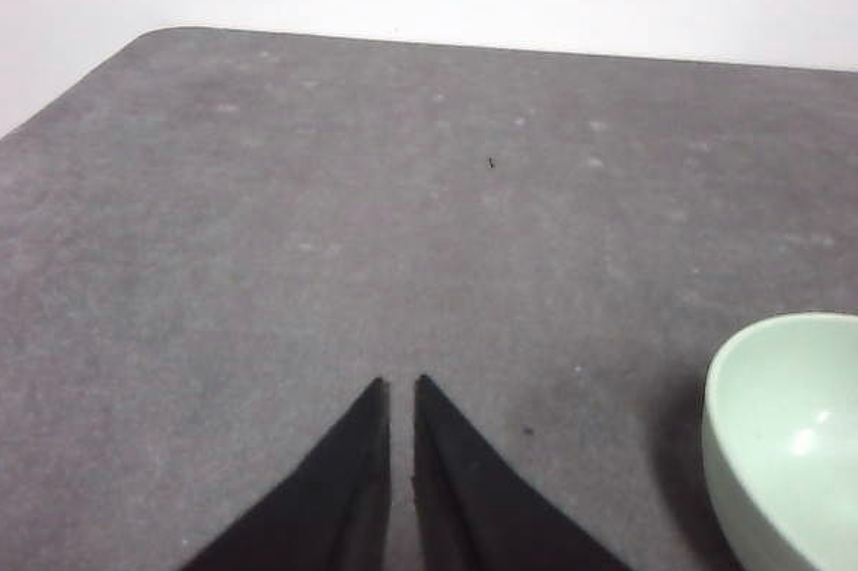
Tell me the sideways distance I'd have to cover to line up with the bowl near 781,382. Answer in meters. Tell me briefly. Answer: Roughly 0.147 metres right for the bowl near 781,382.
How far does the camera sit from the bowl near 781,382 (meters)? Tell me briefly. Answer: Approximately 0.260 metres.
